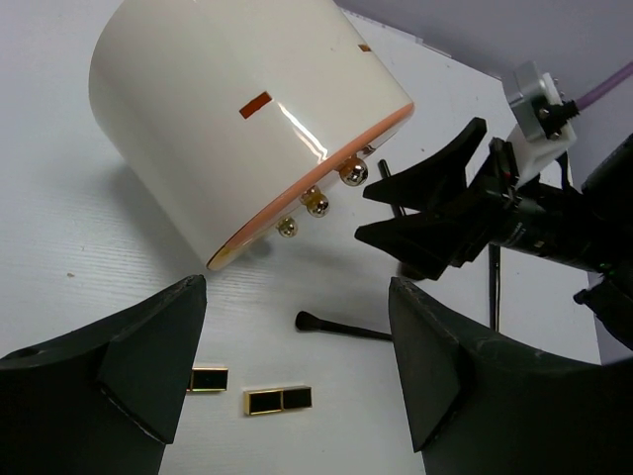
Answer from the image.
What's the distance from the claw tips to the shiny knob @ [354, 172]? No need to be exact. Tell me briefly. -> Something like 174 mm.
